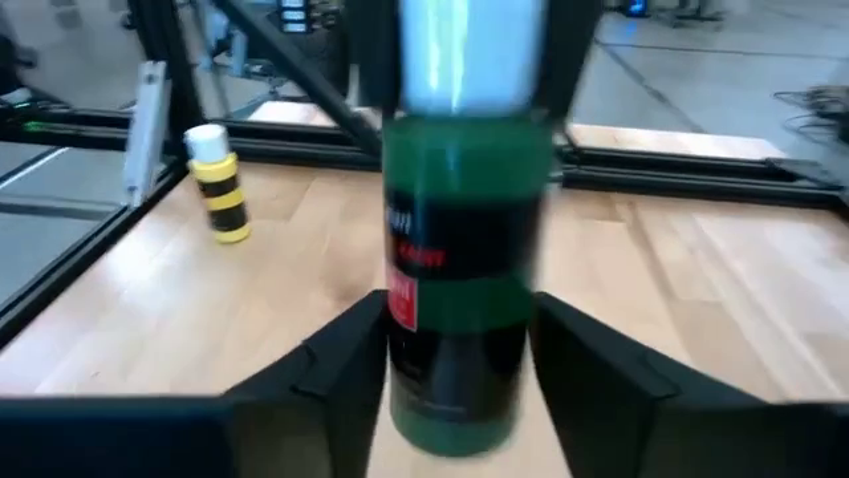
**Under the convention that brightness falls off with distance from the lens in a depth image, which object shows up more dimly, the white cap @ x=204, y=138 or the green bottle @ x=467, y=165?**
The white cap

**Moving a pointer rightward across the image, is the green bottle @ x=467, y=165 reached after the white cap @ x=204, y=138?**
Yes

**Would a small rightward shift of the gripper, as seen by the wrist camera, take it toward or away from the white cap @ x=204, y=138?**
Away from

